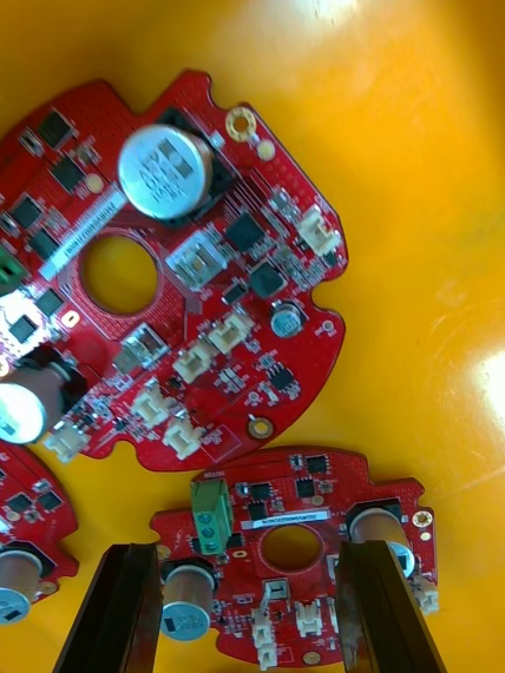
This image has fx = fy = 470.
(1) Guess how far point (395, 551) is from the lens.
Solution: 0.13 m.
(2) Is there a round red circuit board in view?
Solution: Yep.
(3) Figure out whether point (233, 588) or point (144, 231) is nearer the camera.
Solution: Point (144, 231).
